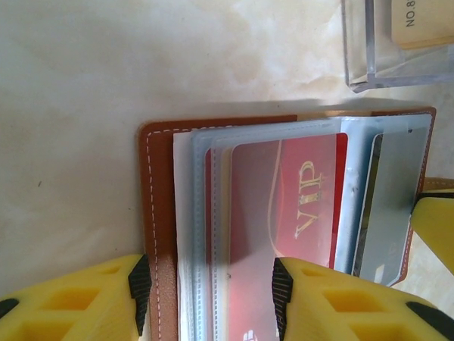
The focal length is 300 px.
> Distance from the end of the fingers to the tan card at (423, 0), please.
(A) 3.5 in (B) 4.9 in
B
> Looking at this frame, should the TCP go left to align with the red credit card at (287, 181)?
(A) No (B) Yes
A
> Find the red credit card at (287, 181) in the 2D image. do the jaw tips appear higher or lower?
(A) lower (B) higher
A
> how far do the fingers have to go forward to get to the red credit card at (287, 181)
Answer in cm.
2.2 cm
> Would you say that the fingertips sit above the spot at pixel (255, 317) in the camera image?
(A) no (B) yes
B
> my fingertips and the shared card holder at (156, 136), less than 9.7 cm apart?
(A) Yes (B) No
A
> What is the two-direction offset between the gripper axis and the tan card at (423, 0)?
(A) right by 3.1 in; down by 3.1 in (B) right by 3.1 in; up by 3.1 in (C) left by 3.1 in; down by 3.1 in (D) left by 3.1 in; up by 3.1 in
B
